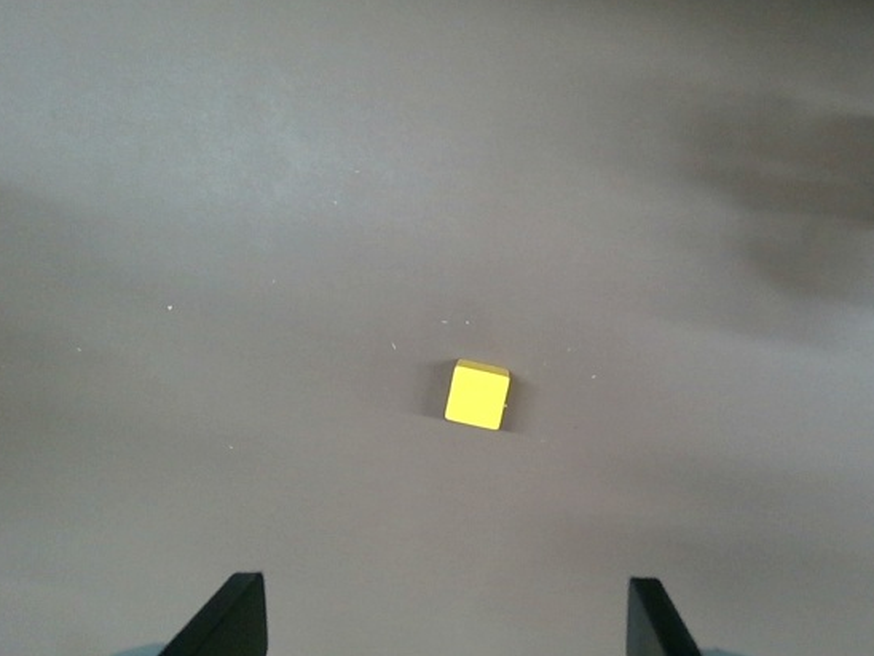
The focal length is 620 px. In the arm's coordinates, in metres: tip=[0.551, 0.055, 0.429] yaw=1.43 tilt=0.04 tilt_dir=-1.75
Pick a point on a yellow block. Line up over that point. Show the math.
Yellow block: pixel (477, 398)
Spot straight below the gripper: (493, 383)
Offset right in the picture ≈ -0.014 m
Offset up in the picture ≈ -0.013 m
Picture right, in the arm's axes = (cos(yaw), sin(yaw)) = (cos(1.43), sin(1.43)) = (0.140, 0.990)
Picture up, in the arm's axes = (-sin(yaw), cos(yaw)) = (-0.990, 0.140)
Move = offset right · picture right + offset up · picture up = -0.014 · (0.140, 0.990) + (-0.013) · (-0.990, 0.140) = (0.011, -0.016) m
New position = tip + move = (0.551, 0.055) + (0.011, -0.016) = (0.562, 0.039) m
Length of the move = √(0.011² + (-0.016)²) = 0.019 m
Lined up already (within 0.02 m)? 0.019 < 0.02, so yes
